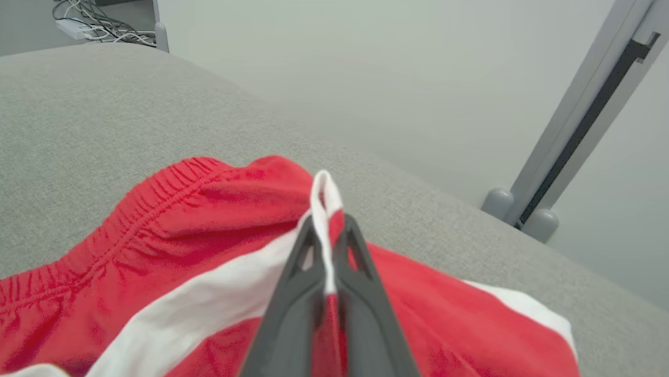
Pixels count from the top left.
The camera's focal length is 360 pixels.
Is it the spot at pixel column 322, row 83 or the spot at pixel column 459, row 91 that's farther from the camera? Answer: The spot at pixel column 322, row 83
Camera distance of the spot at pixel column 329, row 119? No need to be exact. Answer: 75 cm
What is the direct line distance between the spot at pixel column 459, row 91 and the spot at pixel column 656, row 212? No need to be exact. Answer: 31 cm
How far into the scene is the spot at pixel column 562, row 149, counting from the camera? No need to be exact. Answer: 51 cm
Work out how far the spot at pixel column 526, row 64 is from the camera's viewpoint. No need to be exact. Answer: 48 cm
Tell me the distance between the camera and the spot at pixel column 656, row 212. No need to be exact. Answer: 45 cm
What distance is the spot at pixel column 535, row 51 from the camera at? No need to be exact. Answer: 47 cm
